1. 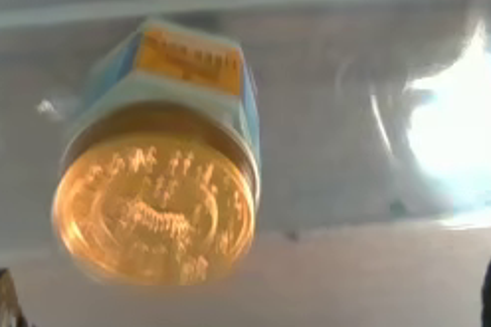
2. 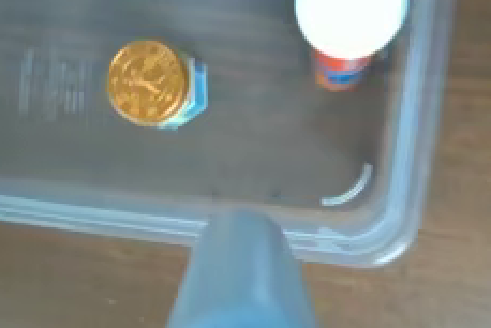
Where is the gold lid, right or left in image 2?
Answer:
Left.
